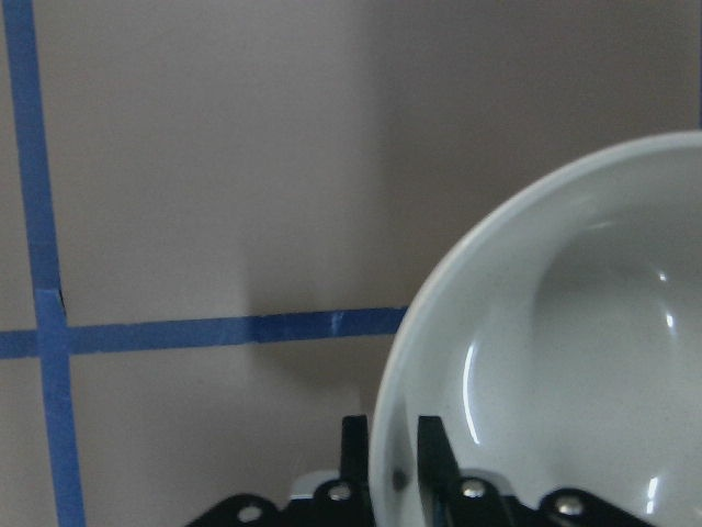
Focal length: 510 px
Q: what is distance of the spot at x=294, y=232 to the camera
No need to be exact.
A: It's roughly 18 centimeters from the lens.
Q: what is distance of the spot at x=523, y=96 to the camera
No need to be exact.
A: It's roughly 18 centimeters from the lens.
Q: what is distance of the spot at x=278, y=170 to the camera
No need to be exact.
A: It's roughly 18 centimeters from the lens.
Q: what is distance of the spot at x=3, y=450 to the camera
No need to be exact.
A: It's roughly 18 centimeters from the lens.
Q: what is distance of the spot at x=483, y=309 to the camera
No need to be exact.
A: It's roughly 17 centimeters from the lens.
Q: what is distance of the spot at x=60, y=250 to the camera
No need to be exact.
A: It's roughly 17 centimeters from the lens.
